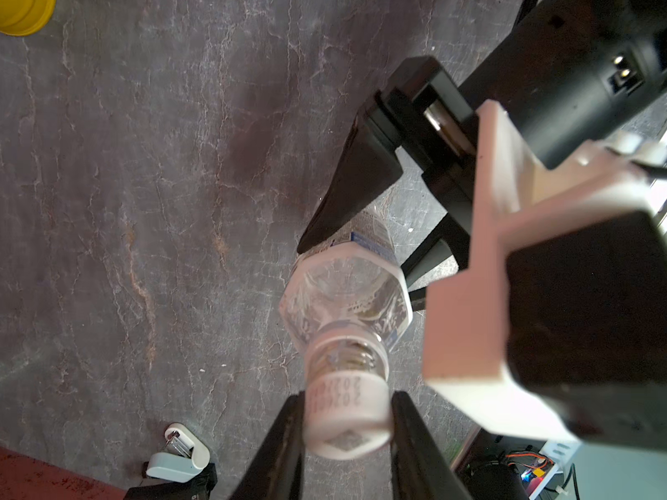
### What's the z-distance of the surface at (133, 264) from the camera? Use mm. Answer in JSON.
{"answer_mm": 328}

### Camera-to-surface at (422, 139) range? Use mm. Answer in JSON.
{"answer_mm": 116}

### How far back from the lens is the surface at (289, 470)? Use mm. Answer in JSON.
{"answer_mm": 65}

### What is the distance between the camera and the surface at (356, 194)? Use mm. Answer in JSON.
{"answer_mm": 119}

